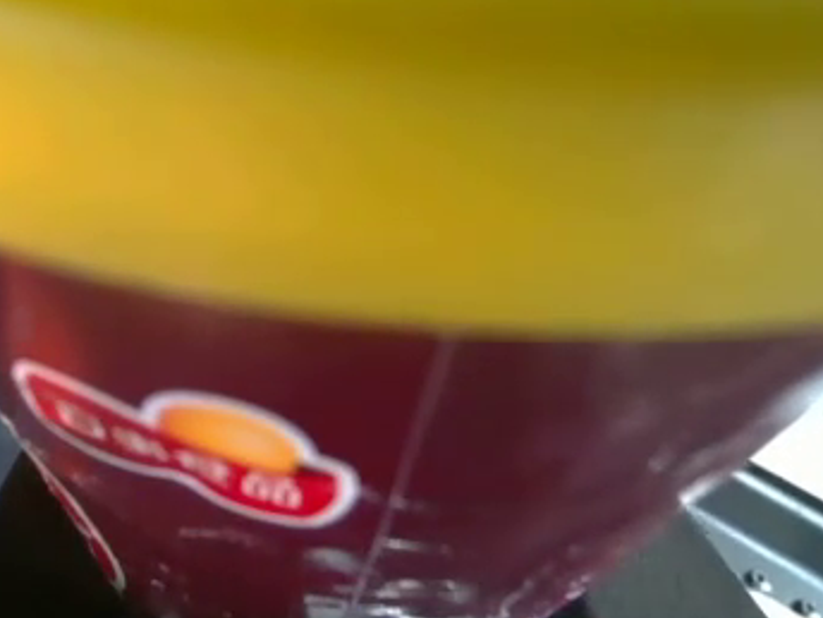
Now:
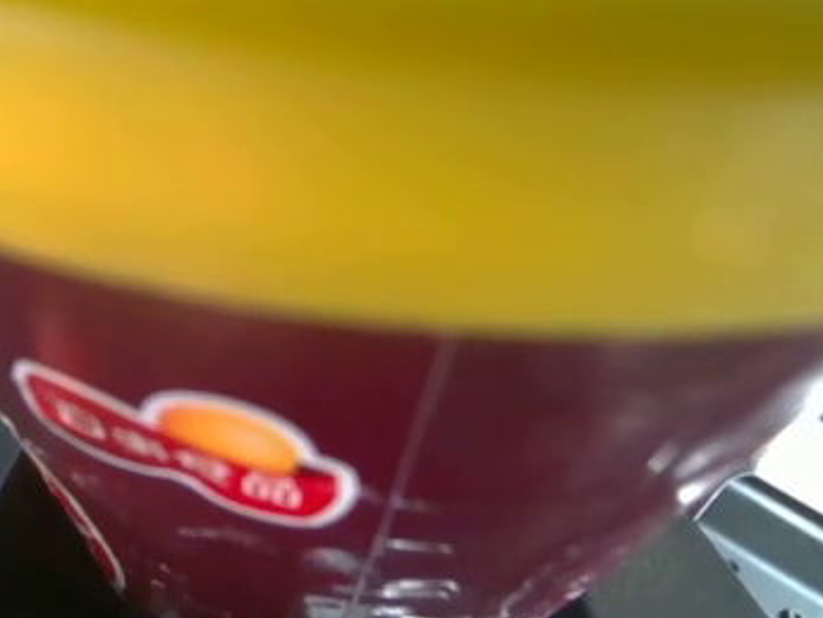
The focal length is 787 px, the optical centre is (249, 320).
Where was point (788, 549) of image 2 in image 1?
[751, 512]
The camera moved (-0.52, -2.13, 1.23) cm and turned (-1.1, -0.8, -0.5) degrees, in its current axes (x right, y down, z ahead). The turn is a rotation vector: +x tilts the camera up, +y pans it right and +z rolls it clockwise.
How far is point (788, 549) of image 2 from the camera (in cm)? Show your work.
Same point in image 1: (751, 512)
Lens distortion: small
Without the rotation = (751, 512) rotated by (1.1, 0.8, 0.5) degrees = (763, 502)
Parallax in y = 502 - 549 = -47 px
Pixels from centre = 502 - 320 = 182 px
Depth = (focal length · move down - pixels from centre · move ahead) / parallax = (787 · (-2.13) - 182 · 1.23) / (-47) = (-1676.31 - 223.86) / (-47) = -1900.17 / (-47) = 40.4 cm
